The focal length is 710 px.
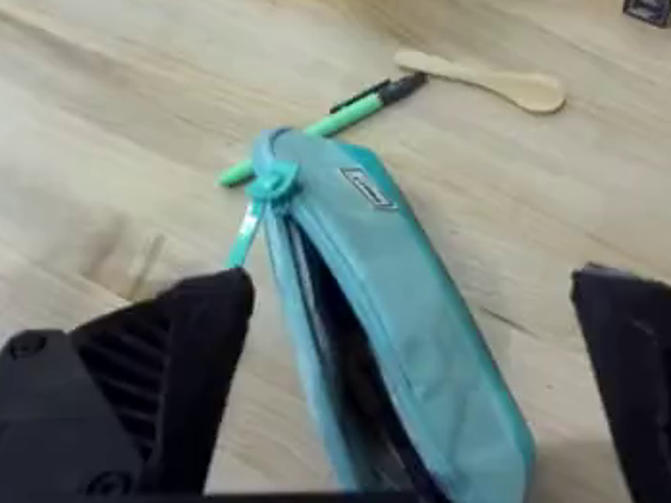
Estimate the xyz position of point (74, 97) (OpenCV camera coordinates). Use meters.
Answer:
(-0.179, -0.107, 0.506)

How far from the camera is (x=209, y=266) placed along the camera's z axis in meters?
0.443

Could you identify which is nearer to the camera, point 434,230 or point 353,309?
point 353,309

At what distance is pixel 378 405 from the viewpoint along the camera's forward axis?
33.3 centimetres

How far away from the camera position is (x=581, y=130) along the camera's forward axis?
0.409m

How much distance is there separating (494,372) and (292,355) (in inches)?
4.95

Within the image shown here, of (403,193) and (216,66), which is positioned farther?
(216,66)

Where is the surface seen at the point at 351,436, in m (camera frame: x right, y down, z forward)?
(0.008, 0.082, 0.315)

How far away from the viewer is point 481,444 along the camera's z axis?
31.0 centimetres

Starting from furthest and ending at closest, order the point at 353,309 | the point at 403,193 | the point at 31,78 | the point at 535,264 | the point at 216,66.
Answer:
the point at 31,78
the point at 216,66
the point at 403,193
the point at 535,264
the point at 353,309

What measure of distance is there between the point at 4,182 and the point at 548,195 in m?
0.359

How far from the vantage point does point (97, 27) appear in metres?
0.520

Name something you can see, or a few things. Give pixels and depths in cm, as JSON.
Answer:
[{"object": "bag", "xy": [390, 351], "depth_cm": 31.0}, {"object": "green pen", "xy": [332, 120], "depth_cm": 44.1}]

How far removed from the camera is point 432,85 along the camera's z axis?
442 mm

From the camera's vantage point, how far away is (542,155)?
41.1 centimetres

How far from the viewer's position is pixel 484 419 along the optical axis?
1.038 feet

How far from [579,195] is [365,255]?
14.9cm

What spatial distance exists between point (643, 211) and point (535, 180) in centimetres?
6.4
